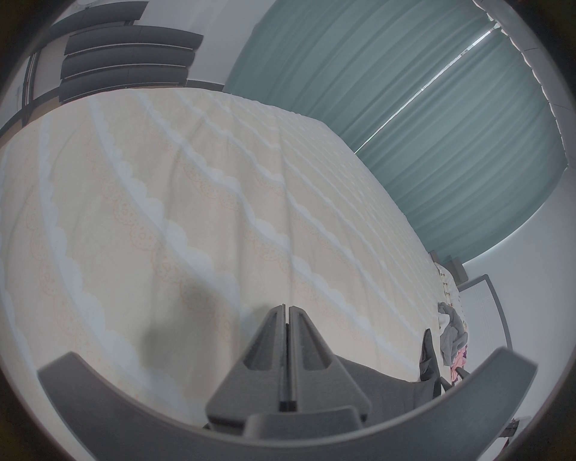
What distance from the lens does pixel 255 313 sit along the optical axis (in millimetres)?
106

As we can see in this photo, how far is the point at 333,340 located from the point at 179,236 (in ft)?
0.543

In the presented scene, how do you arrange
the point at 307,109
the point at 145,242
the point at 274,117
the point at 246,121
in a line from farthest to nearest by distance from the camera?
the point at 307,109 > the point at 274,117 > the point at 246,121 > the point at 145,242

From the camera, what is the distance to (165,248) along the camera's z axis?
0.093 metres

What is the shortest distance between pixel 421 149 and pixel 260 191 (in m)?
1.473

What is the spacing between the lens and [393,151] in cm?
104.5

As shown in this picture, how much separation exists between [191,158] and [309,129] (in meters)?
0.541

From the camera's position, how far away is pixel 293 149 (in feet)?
1.034

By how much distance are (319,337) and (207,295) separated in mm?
76

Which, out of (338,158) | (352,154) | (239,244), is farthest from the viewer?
(352,154)

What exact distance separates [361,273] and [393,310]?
0.113m

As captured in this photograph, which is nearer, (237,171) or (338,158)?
(237,171)

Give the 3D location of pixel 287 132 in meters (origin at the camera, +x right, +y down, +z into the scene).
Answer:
(0.001, -0.251, 0.360)

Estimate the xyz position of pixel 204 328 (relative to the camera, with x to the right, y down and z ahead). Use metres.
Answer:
(-0.052, 0.062, 0.082)

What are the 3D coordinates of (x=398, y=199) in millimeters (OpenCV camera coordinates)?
(1007, -285, 1208)

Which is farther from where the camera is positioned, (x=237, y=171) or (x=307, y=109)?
(x=307, y=109)

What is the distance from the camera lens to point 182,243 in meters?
0.102

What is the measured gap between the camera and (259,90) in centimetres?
128.8

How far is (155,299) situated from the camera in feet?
0.241

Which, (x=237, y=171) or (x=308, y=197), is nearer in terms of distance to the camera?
(x=237, y=171)

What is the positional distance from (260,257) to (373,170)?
4.680 ft

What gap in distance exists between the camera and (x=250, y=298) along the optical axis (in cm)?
11.1

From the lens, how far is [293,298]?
0.434 feet
